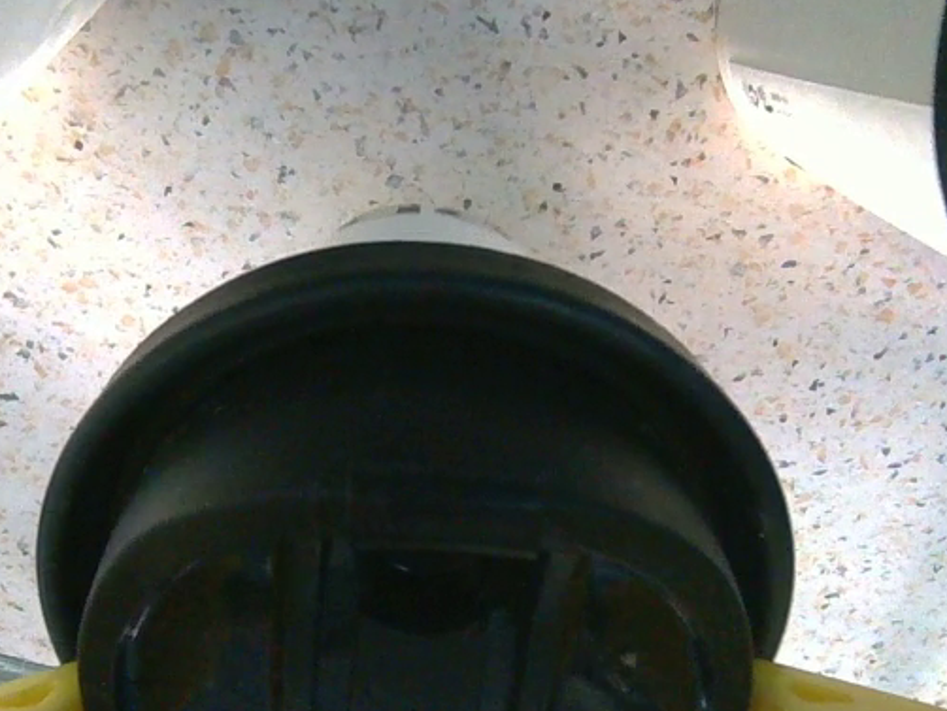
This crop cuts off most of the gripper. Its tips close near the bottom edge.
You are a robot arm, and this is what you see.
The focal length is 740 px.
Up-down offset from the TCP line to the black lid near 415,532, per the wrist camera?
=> Up 3.5 centimetres.
